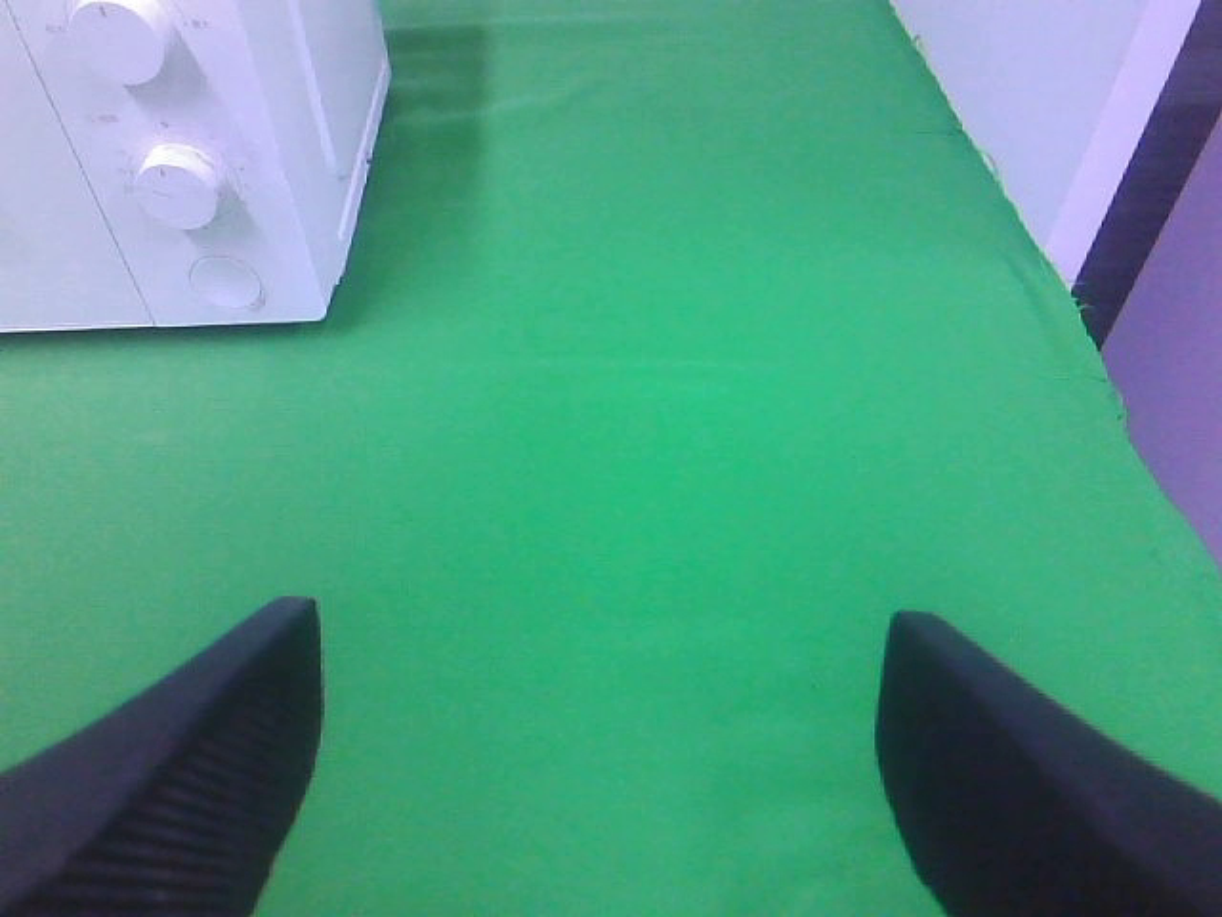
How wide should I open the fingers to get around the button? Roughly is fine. 35 millimetres
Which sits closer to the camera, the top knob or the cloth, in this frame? the top knob
